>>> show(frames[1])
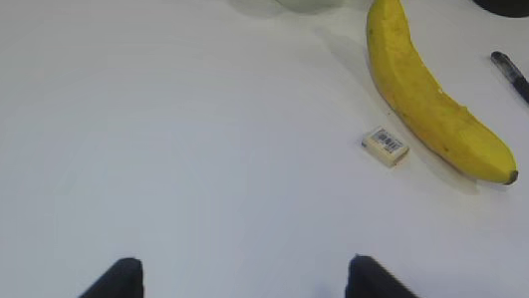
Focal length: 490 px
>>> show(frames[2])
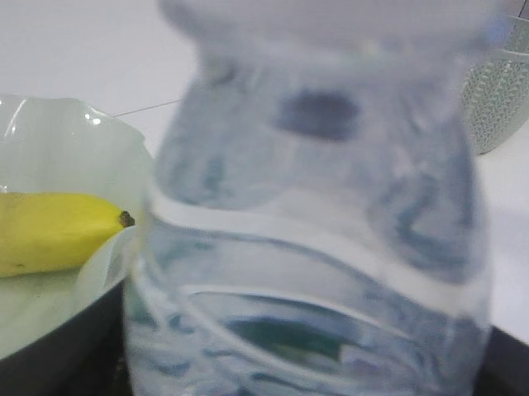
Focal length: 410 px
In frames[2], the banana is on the left.
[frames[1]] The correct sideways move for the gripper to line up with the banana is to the right.
